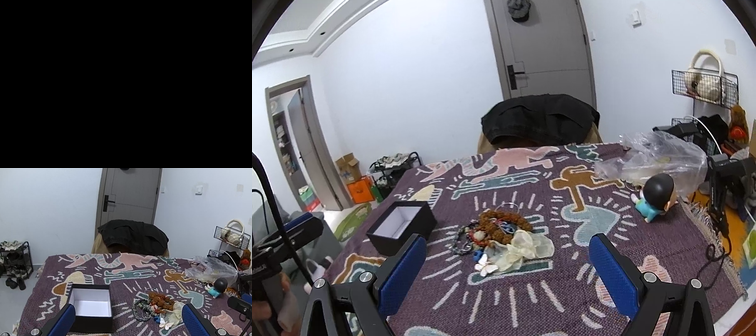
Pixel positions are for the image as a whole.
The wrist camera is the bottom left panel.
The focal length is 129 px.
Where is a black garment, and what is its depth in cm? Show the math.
Location: (133, 237)
Edges: (98, 230), (167, 242)
Size in the image = sqrt((167 - 98)**2 + (242 - 230)**2) = 70 px
Actual size ~ 47.4 cm
Depth = focal length * actual size / size in the image = 129 * 47.4 / 70 = 87.4 cm
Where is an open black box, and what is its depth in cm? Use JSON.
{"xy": [91, 307], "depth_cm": 32.8}
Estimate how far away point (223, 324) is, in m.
0.302
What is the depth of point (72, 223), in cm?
155.8
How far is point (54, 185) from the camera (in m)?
1.228
